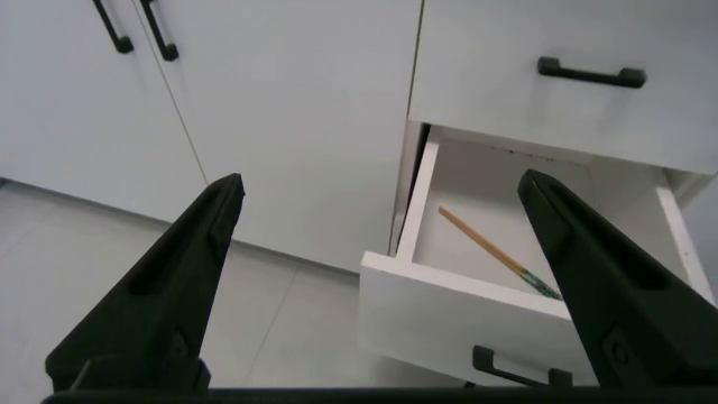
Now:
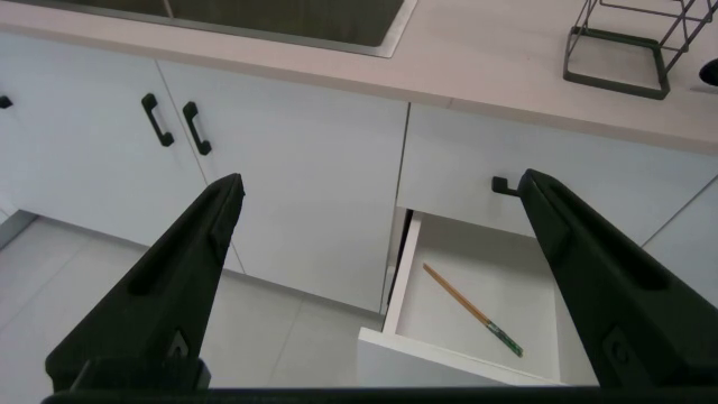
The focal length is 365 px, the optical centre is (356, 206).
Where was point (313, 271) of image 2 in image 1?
[307, 225]
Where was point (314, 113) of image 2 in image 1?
out of view
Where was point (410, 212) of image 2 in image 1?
[425, 129]
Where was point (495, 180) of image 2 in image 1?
[542, 60]
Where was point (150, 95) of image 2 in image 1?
out of view
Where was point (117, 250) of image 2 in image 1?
[88, 219]
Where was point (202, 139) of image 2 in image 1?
[166, 41]
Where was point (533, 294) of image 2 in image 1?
hidden
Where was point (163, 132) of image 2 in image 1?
[118, 35]
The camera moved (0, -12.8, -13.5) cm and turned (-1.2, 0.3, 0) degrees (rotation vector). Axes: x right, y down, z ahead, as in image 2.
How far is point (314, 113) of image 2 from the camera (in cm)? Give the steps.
Match in image 1: out of view, so can't triangulate
Depth by eye ≈ 52.7 cm
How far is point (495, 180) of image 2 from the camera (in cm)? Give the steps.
Match in image 1: (542, 60)
Lens distortion: small
Without the rotation = (542, 60) rotated by (1.2, -0.3, 0) degrees = (541, 51)
Disparity in y = 51 - 180 = -129 px
Pixels from centre = 51 - 206 = -155 px
Depth = (focal length * move down - pixels from centre * move ahead) / disparity = (365 * (-12.8) - (-155) * (-13.5)) / (-129) = (-4672 - 2092.5) / (-129) = -6764.5 / (-129) = 52.4 cm
